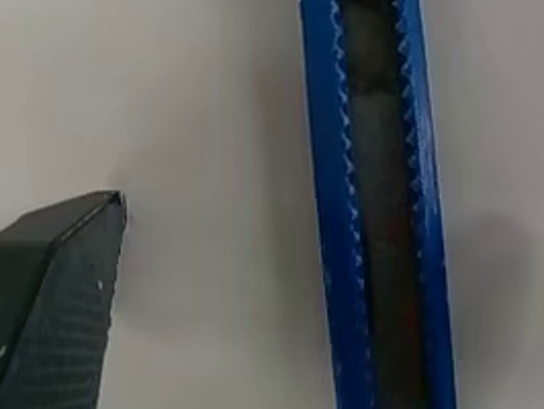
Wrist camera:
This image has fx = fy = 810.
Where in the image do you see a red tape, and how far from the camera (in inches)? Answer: Red tape not visible.
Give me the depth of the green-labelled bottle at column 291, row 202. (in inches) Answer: Can't see any green-labelled bottle.
